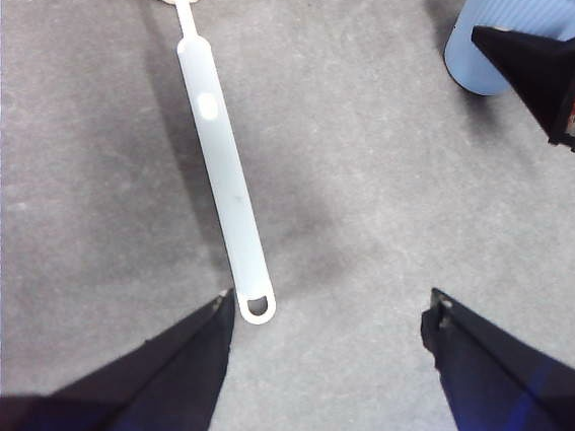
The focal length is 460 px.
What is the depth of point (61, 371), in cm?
22.3
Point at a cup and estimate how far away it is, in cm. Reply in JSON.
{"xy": [507, 20], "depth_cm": 26.7}
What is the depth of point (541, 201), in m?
0.33
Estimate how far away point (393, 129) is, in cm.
31.4
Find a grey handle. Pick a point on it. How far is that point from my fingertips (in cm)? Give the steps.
Where the fingertips would meet: at (331, 305), depth ≈ 13.3 cm
Grey handle: at (224, 187), depth ≈ 25.2 cm
Ahead = object depth − fingertip depth = 25.2 − 13.3 = 11.9 cm
Right of the fingertips ≈ -5.9 cm
Down from the fingertips ≈ -4.1 cm
Distance = √(ahead² + right² + down²) = √(11.9² + (-5.9)² + (-4.1)²) = 13.9 cm
